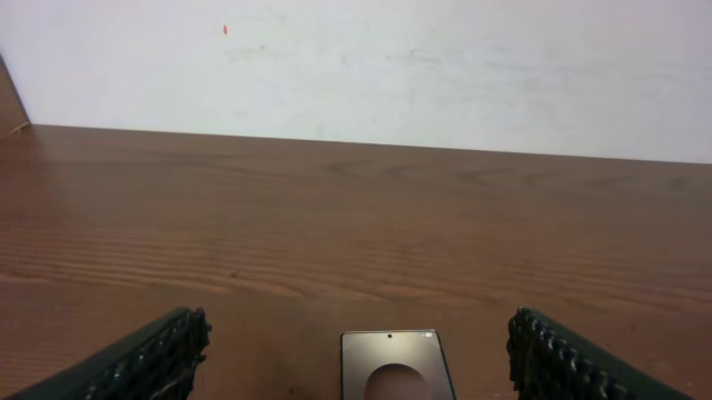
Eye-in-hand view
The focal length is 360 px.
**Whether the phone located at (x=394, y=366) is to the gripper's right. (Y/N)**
Y

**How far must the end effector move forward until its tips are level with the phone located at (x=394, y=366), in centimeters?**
That'd be 10.6 cm.

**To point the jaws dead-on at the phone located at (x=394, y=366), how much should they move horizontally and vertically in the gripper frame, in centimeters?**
Move 2.6 cm right and 14.5 cm down.

